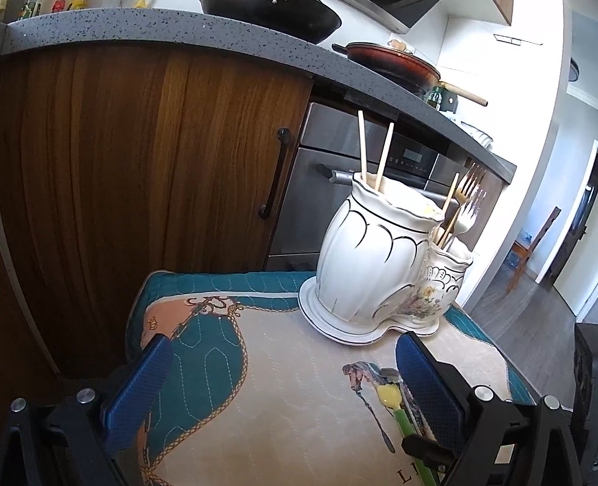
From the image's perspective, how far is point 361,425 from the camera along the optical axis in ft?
0.616

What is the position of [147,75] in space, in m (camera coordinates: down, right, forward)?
(-0.210, -0.180, 0.259)

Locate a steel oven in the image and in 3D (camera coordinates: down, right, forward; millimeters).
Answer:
(330,175), at (-111, 53, 450)

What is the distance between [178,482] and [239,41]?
423mm

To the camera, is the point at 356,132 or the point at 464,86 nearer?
the point at 356,132

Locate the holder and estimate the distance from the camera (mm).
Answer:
[376,253], 205 mm

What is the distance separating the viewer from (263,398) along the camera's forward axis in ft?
0.617

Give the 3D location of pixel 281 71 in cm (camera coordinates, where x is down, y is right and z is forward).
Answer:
(-24.4, -2.1, 34.2)

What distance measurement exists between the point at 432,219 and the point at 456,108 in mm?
1268

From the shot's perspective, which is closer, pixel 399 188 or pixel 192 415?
pixel 192 415

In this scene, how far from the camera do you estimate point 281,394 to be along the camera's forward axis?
0.196m

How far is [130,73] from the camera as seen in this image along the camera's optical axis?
24.5 centimetres

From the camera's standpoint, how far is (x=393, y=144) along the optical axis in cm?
52.5

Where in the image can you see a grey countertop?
(149, 31)

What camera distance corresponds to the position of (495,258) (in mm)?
1038

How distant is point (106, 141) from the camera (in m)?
0.276

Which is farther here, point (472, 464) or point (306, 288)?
point (306, 288)

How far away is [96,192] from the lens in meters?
0.301

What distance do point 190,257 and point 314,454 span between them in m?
0.363

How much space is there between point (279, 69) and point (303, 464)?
443mm
